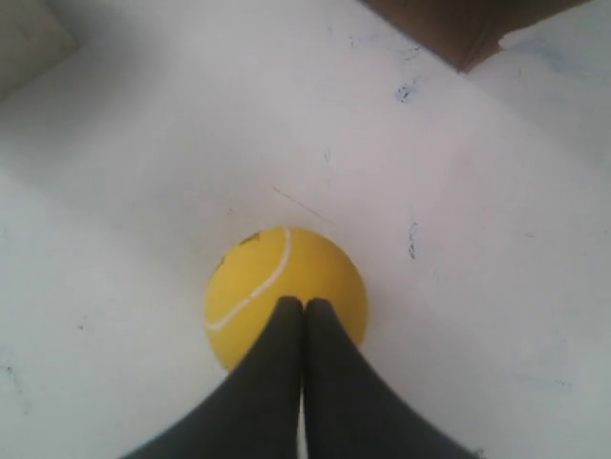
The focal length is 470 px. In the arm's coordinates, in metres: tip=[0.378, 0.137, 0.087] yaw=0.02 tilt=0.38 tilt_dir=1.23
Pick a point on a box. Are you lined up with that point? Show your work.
Box: at (463, 29)
Where the gripper would land: (272, 282)
Offset right in the picture ≈ 0.080 m
Offset up in the picture ≈ 0.110 m
Picture right, in the arm's axes = (cos(yaw), sin(yaw)) = (cos(0.02), sin(0.02)) = (1.000, 0.020)
Picture up, in the arm's axes = (-sin(yaw), cos(yaw)) = (-0.020, 1.000)
Move = offset right · picture right + offset up · picture up = 0.080 · (1.000, 0.020) + 0.110 · (-0.020, 1.000) = (0.078, 0.112) m
New position = tip + move = (0.378, 0.137) + (0.078, 0.112) = (0.456, 0.249) m
Distance to move = √(0.078² + 0.112²) = 0.136 m
Lined up (within 0.02 m)? 0.136 ≥ 0.02, so no
